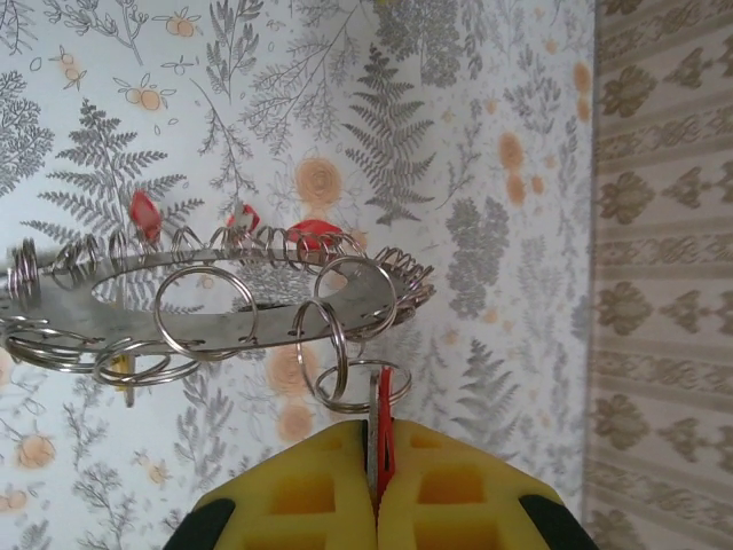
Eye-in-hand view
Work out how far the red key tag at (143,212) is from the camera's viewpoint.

Approximately 0.29 m.

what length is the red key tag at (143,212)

Approximately 0.03 m.

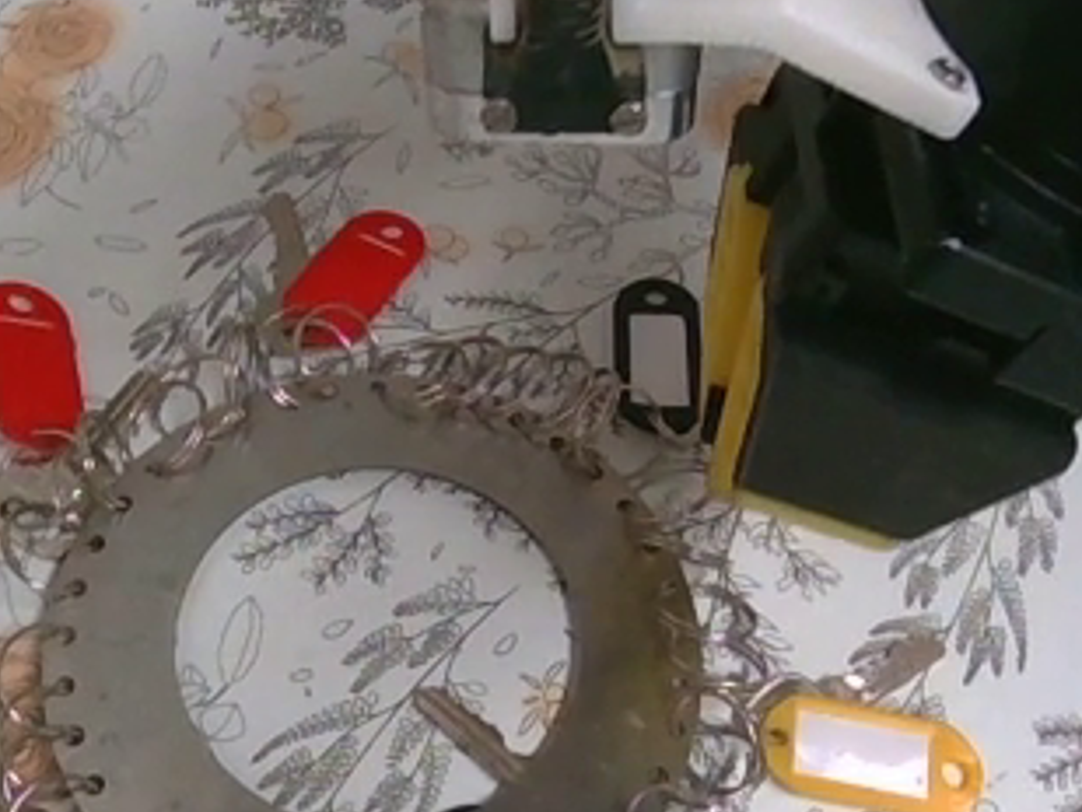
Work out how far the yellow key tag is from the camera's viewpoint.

Approximately 0.29 m.

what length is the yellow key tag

Approximately 0.05 m.

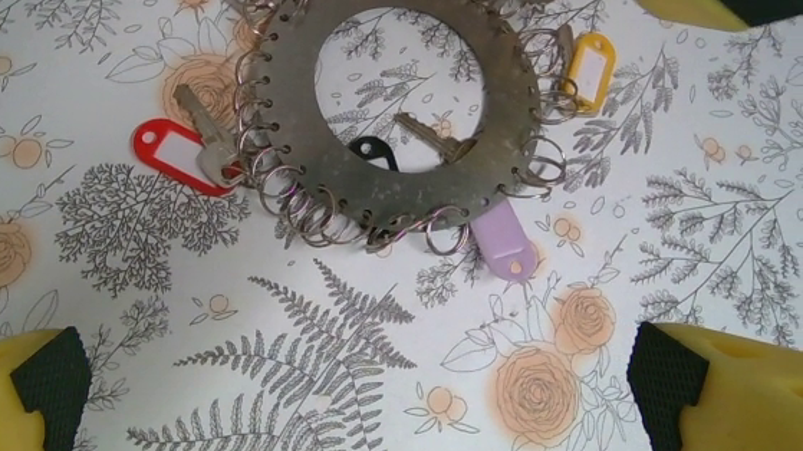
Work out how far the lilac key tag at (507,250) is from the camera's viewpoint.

Approximately 0.24 m.

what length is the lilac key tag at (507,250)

Approximately 0.03 m.

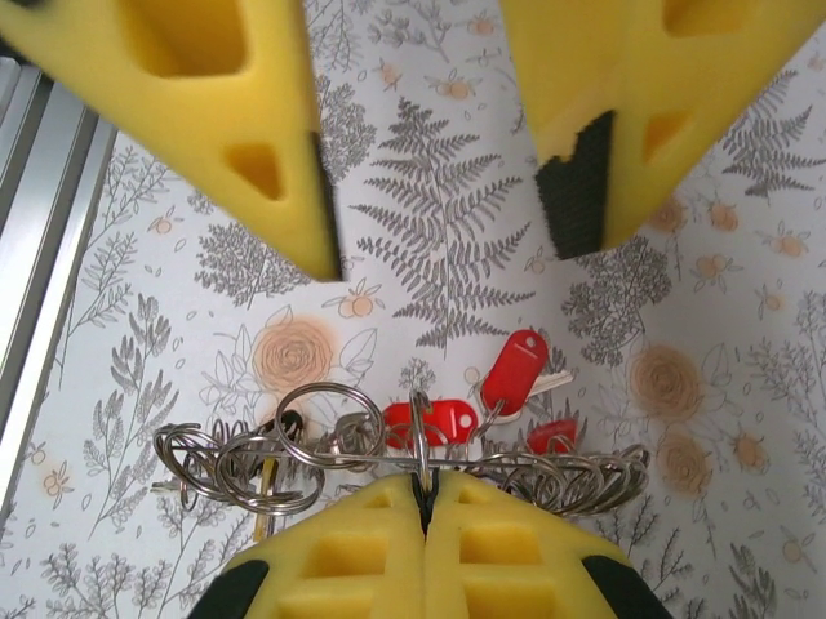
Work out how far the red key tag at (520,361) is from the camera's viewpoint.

Approximately 0.26 m.

